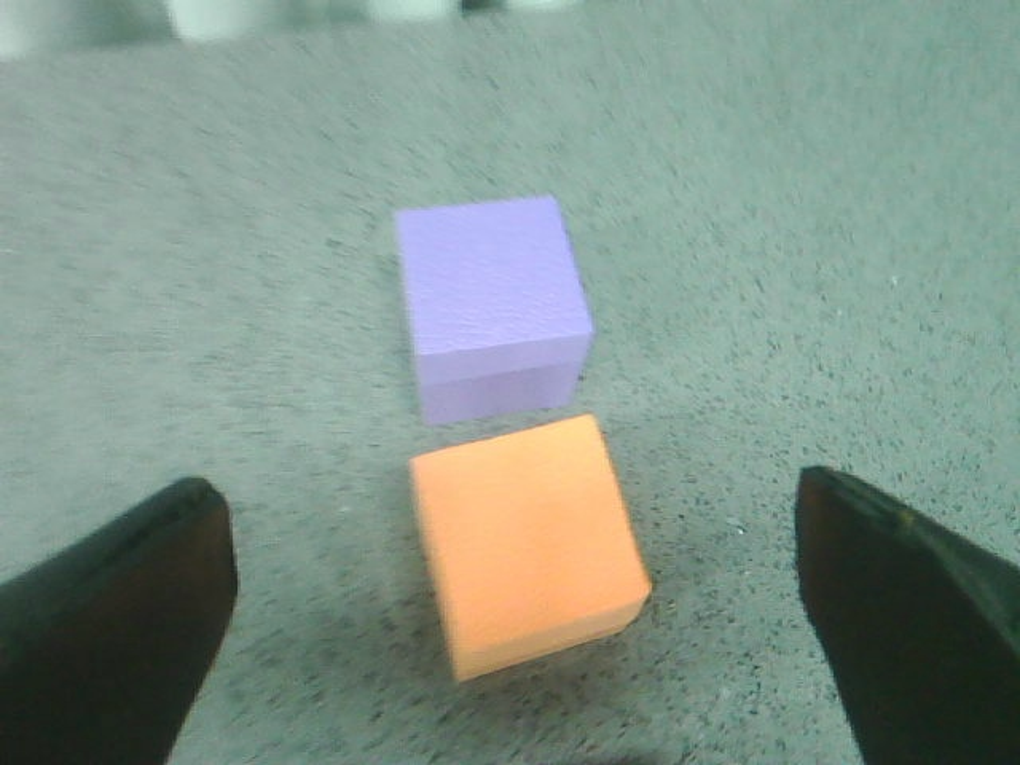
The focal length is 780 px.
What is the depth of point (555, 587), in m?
0.225
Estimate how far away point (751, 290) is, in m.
0.356
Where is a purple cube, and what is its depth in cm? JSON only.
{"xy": [501, 322], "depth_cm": 26.8}
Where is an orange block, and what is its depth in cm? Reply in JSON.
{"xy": [536, 566], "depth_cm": 22.7}
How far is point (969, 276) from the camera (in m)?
0.368
